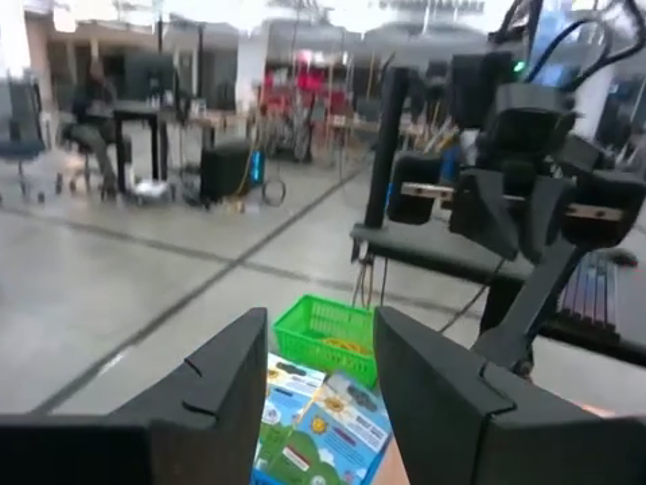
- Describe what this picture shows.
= A gripper points towards some colourful packets and a plastic basket, with a robot arm on the right and a large, blurry workspace with desks and chairs behind.
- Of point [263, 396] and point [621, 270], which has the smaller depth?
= point [263, 396]
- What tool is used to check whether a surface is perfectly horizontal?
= A spirit level
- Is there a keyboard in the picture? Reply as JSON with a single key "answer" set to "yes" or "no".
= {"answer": "yes"}
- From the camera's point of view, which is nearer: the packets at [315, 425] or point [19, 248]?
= packets at [315, 425]
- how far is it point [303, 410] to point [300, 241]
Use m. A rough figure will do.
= 3.34
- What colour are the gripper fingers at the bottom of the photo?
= Black
